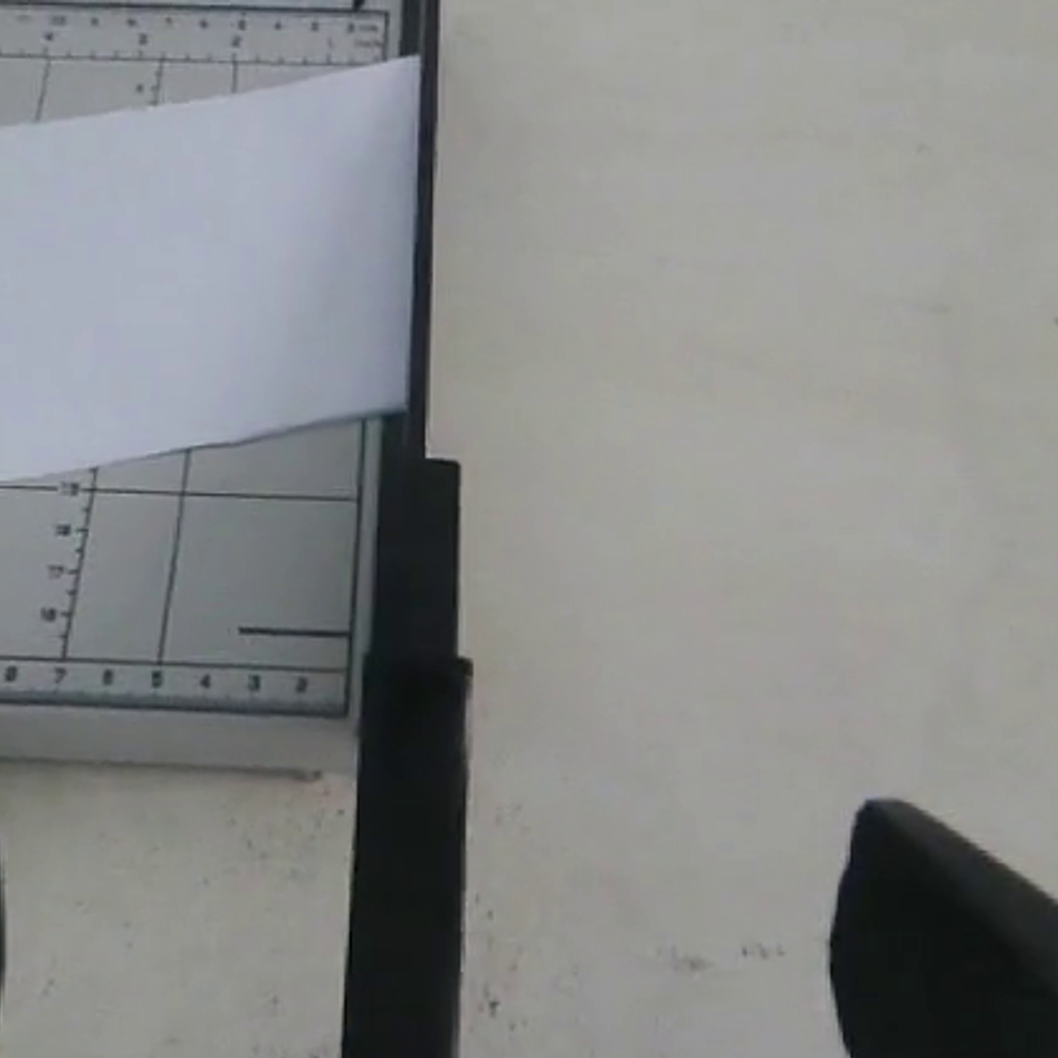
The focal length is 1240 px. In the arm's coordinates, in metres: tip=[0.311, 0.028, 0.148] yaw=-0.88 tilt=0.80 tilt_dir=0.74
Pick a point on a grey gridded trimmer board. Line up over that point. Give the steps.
Grey gridded trimmer board: pixel (160, 608)
Going straight down, the gripper lands at: (437, 988)
Gap right in the picture ≈ -0.059 m
Gap up in the picture ≈ 0.080 m
Picture right, in the arm's axes = (cos(yaw), sin(yaw)) = (cos(-0.88), sin(-0.88)) = (0.637, -0.771)
Picture up, in the arm's axes = (-sin(yaw), cos(yaw)) = (0.771, 0.637)
Move = gap right × picture right + gap up × picture up = -0.059 × (0.637, -0.771) + 0.080 × (0.771, 0.637) = (0.024, 0.096) m
Goal = tip + move = (0.311, 0.028) + (0.024, 0.096) = (0.335, 0.124) m
Distance to move = √(0.024² + 0.096²) = 0.099 m
Lined up before the move (within 0.02 m)? 0.099 ≥ 0.02, so no
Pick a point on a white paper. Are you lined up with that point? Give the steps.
White paper: pixel (175, 277)
Going straight down, the gripper lands at: (437, 988)
Gap right in the picture ≈ -0.065 m
Gap up in the picture ≈ 0.168 m
Picture right, in the arm's axes = (cos(yaw), sin(yaw)) = (cos(-0.88), sin(-0.88)) = (0.637, -0.771)
Picture up, in the arm's axes = (-sin(yaw), cos(yaw)) = (0.771, 0.637)
Move = gap right × picture right + gap up × picture up = -0.065 × (0.637, -0.771) + 0.168 × (0.771, 0.637) = (0.088, 0.157) m
Goal = tip + move = (0.311, 0.028) + (0.088, 0.157) = (0.399, 0.185) m
Distance to move = √(0.088² + 0.157²) = 0.180 m
Lined up (within 0.02 m)? 0.180 ≥ 0.02, so no
